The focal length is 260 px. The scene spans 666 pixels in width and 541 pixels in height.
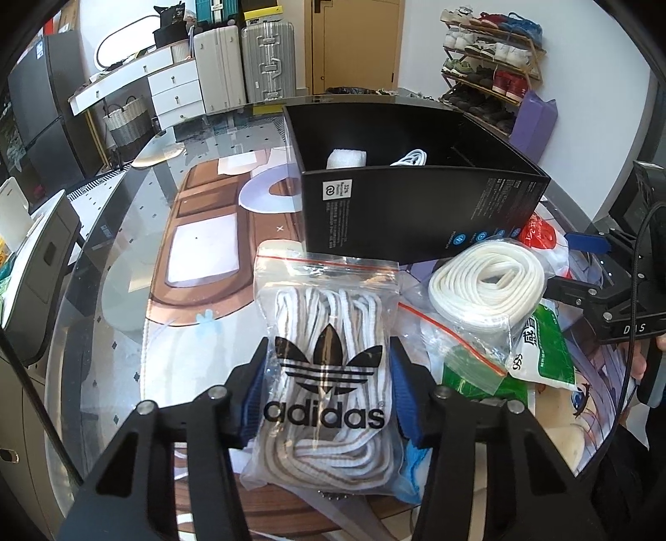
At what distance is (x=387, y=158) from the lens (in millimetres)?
215

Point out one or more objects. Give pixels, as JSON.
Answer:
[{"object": "wooden door", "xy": [354, 42]}, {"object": "shoe rack", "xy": [491, 54]}]

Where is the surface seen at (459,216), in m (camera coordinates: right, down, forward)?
(0.076, -0.036, 0.136)

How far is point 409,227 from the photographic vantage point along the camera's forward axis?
13.5 cm

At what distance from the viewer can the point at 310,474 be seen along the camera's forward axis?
0.07 meters

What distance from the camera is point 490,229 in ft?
0.50

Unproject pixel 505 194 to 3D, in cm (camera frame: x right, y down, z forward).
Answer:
(10.8, -5.1, 12.7)

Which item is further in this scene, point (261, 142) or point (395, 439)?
point (261, 142)

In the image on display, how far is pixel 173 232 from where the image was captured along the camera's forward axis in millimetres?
181

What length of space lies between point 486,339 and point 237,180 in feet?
0.78

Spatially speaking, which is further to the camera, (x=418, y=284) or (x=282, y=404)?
(x=418, y=284)

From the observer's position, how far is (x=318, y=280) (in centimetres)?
12.7

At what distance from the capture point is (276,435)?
0.08 m

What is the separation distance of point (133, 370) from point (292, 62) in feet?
6.11

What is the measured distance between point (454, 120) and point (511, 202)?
11.6 centimetres

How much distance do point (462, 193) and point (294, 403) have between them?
0.427 ft

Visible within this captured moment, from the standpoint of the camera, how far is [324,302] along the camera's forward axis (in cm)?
11.5

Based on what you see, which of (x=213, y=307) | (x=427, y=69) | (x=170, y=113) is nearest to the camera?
(x=213, y=307)
